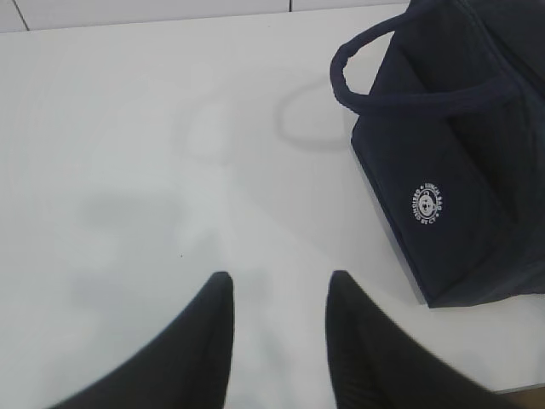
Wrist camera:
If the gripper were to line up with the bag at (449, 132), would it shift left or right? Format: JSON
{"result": "right"}
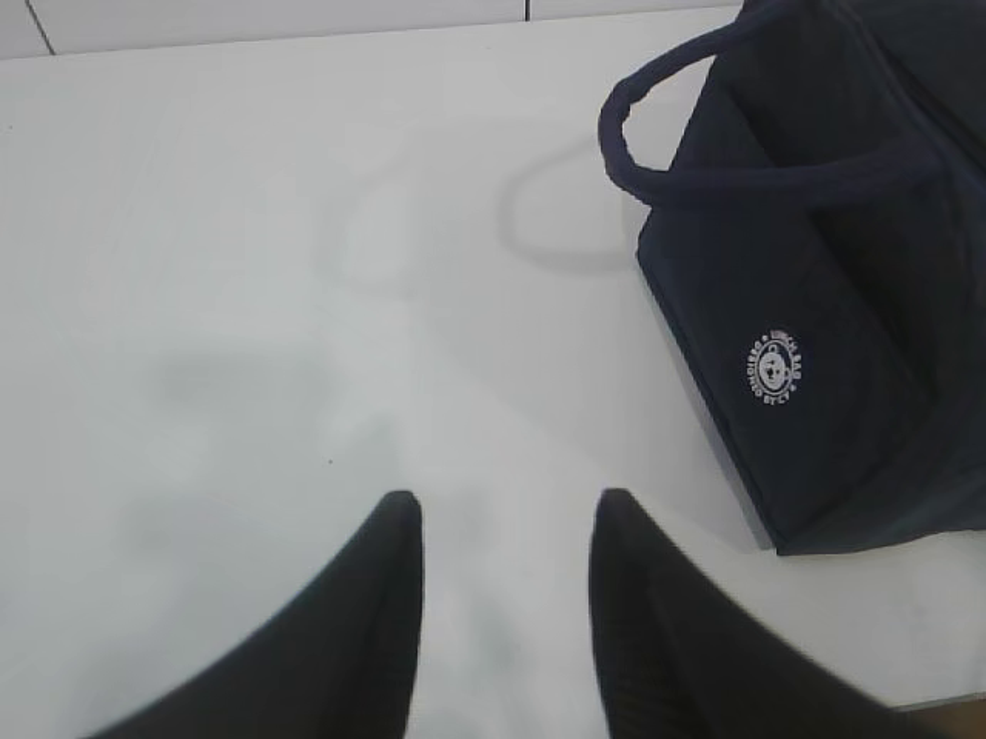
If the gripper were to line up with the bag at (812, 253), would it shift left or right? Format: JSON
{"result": "right"}
